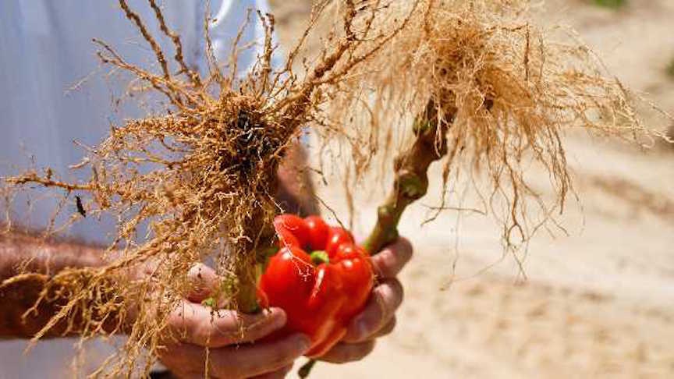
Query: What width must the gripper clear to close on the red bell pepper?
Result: 3.0 in
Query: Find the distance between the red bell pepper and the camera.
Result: 35.8 in
